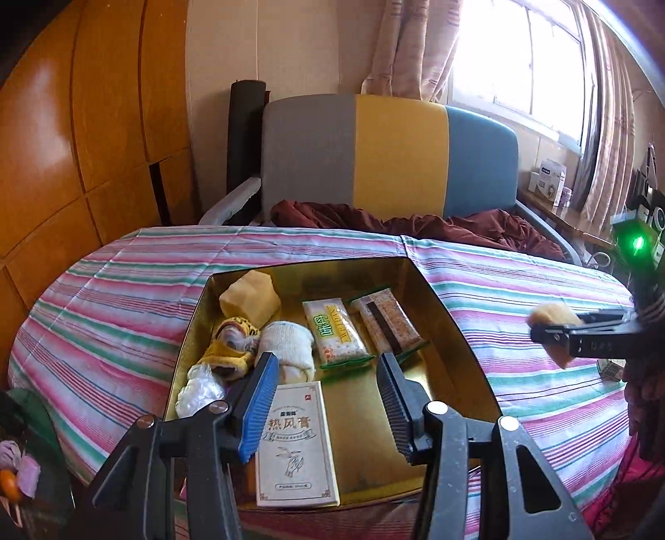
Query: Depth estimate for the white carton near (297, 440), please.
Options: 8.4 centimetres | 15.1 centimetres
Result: 15.1 centimetres
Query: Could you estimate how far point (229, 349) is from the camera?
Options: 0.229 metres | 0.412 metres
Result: 0.229 metres
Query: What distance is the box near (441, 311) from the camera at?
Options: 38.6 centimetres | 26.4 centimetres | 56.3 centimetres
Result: 26.4 centimetres
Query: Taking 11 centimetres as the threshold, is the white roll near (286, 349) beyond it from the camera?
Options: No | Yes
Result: Yes
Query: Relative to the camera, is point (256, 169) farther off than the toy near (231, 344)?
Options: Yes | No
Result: Yes
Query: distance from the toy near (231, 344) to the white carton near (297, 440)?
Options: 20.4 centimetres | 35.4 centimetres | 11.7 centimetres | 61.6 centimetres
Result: 11.7 centimetres
